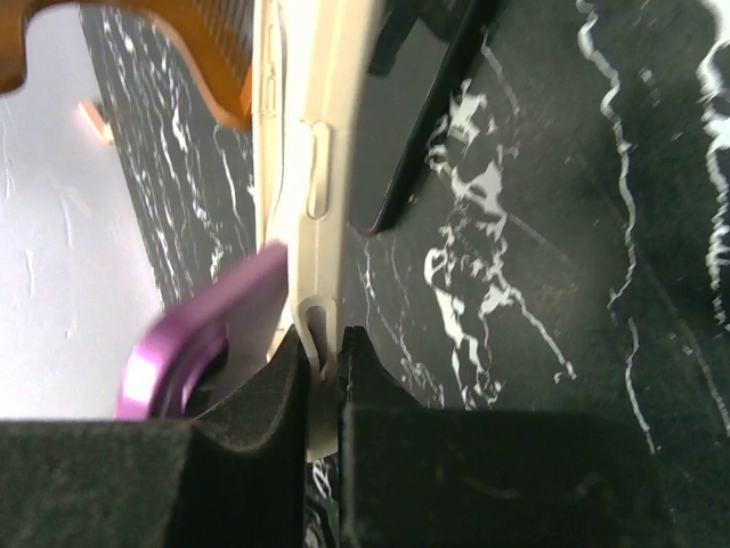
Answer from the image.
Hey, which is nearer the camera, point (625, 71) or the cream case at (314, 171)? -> That's the cream case at (314, 171).
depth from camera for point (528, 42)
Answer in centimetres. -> Estimated at 18.4 cm.
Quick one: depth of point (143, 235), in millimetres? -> Around 697 mm.
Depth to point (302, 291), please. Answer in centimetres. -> Somewhere near 10.9 cm.
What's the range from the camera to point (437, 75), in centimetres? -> Looks like 20.8 cm.
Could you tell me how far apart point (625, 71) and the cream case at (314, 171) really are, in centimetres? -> approx 12.4 cm
